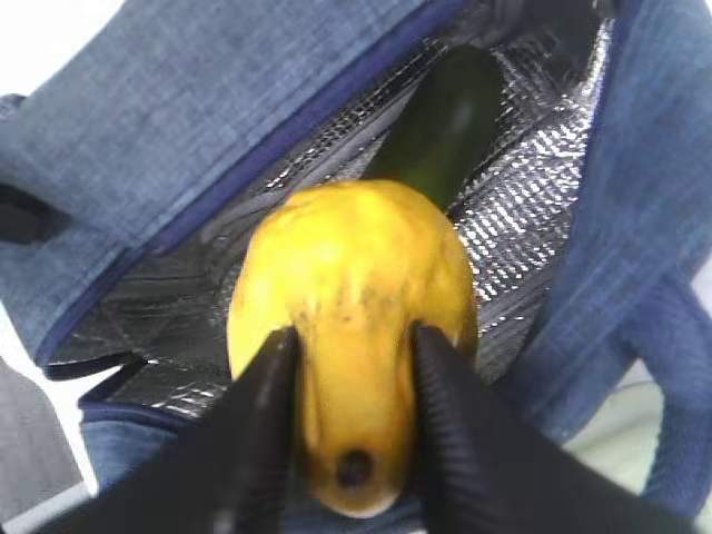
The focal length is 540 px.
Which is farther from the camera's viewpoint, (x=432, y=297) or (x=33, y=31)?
(x=33, y=31)

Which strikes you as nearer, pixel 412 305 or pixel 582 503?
pixel 582 503

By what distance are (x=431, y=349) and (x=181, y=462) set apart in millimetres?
49

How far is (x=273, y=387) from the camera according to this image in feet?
0.294

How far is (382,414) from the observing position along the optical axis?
0.326 ft

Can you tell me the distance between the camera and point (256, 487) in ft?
0.230

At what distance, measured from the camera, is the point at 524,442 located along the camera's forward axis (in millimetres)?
75

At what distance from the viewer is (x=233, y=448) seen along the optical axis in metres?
0.073

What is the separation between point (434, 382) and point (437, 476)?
0.015 m

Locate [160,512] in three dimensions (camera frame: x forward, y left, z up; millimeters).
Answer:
(59, 21, -29)

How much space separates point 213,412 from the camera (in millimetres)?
84

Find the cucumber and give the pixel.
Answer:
(439, 127)

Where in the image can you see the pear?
[350, 323]

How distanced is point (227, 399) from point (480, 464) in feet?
0.131

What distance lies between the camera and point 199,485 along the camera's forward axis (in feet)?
0.212

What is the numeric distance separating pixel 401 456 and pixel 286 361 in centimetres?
2.8

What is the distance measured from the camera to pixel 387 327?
0.107m

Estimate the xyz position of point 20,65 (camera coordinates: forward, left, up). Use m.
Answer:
(0.408, 0.251, 0.135)
